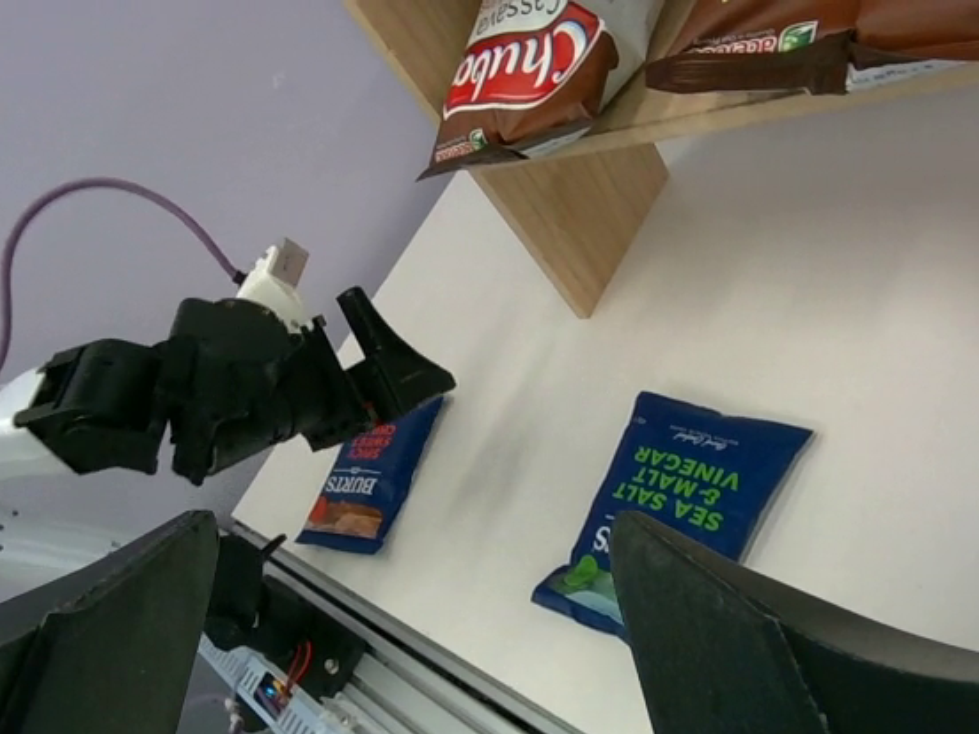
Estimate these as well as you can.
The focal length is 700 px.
Right or left: which way to slide the gripper toward the blue chips bag at x=697, y=468? Use a full sentence.
Answer: The lateral correction needed for the blue chips bag at x=697, y=468 is to the right.
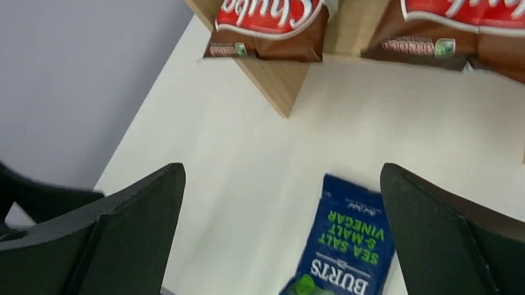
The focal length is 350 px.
Right or left: which way to slide the gripper toward the blue chips bag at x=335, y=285? Use a full sentence.
Answer: The lateral correction needed for the blue chips bag is to the right.
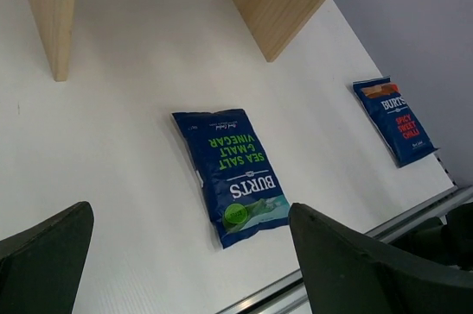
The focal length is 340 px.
Right or left: which way to slide the gripper toward the blue chips bag at x=246, y=203? Use a full sentence.
Answer: The lateral correction needed for the blue chips bag at x=246, y=203 is to the right.
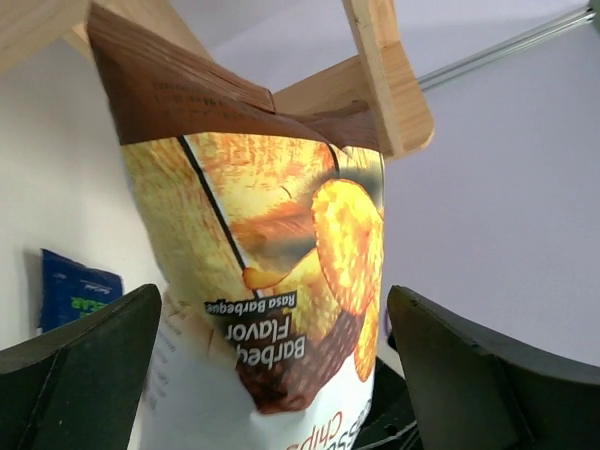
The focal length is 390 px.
Right or left: which way to slide the gripper toward the blue chips bag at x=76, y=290? Use a full sentence.
Answer: The lateral correction needed for the blue chips bag is to the left.
